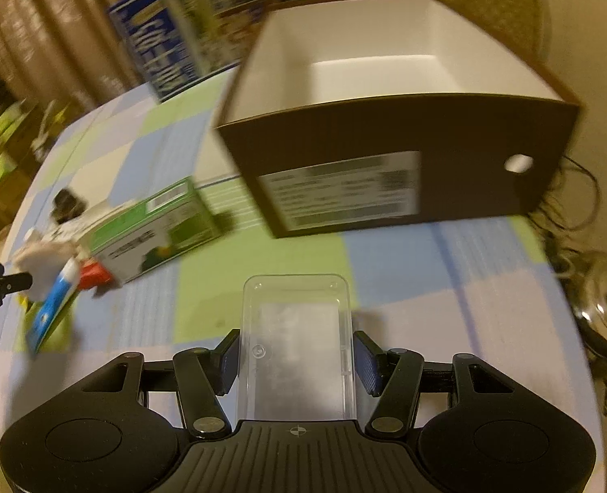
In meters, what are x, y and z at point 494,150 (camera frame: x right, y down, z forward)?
(0.127, -0.066, 0.168)

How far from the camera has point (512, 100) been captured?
0.442ft

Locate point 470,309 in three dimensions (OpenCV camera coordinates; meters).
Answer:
(0.120, 0.044, 0.192)

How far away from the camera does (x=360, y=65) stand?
40.7cm

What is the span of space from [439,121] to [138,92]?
68.1cm

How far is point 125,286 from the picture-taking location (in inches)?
10.60

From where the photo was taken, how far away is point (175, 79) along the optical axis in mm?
464

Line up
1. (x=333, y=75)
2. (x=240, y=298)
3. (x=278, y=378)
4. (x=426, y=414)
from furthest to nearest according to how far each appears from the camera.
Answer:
(x=333, y=75), (x=240, y=298), (x=426, y=414), (x=278, y=378)

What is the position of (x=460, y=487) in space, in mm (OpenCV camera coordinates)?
(27, 41, 35)

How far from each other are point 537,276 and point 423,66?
356mm

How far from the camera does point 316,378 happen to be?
4.67 inches

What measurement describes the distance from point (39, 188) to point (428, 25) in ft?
2.62

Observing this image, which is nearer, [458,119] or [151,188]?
[458,119]

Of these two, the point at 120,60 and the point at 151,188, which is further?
the point at 120,60

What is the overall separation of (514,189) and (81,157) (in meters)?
0.68

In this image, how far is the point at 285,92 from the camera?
376 mm

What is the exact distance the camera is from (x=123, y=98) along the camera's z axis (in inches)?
22.69

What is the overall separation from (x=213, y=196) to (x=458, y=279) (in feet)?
0.81

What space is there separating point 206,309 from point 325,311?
13.8cm

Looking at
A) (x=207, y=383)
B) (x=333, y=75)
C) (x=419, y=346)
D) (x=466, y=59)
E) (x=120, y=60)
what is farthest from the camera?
(x=120, y=60)

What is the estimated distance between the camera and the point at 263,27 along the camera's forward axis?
300 mm

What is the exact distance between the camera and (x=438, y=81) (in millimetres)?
355

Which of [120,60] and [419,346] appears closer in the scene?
[419,346]
